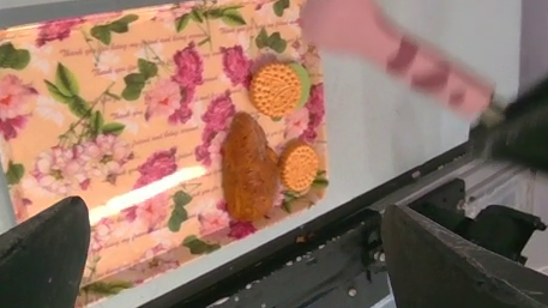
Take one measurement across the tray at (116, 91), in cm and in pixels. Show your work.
Physical size ≈ 21.4 cm
Edge pixels: (137, 8), (189, 261)
Size in the image = √((189 − 137)² + (261 − 8)²) = 258 px
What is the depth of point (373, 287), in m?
0.63
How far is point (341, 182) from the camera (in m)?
0.57
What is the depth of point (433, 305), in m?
0.11
